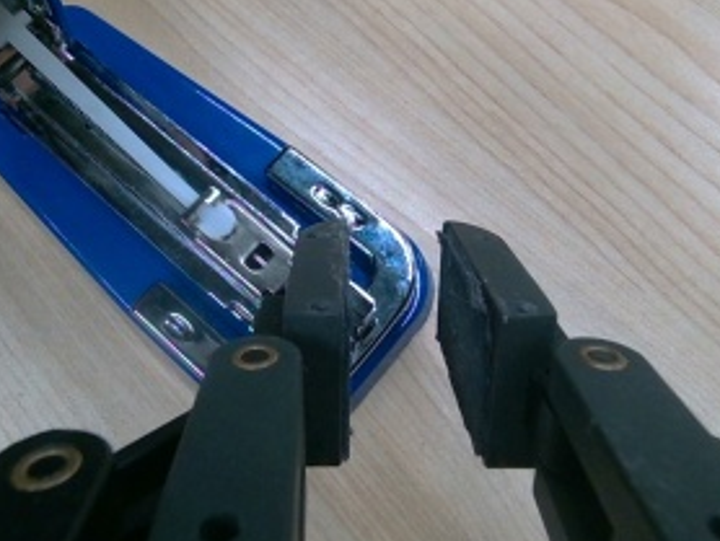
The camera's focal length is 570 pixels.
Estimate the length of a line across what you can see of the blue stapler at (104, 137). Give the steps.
Real span ≈ 5.0 cm
Opposite edges: (41, 215), (164, 65)
Span in the image = √((164 - 41)² + (215 - 65)²) = 194 px
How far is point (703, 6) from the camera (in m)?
0.171
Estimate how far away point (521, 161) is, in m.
0.153
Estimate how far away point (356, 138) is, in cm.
15.6
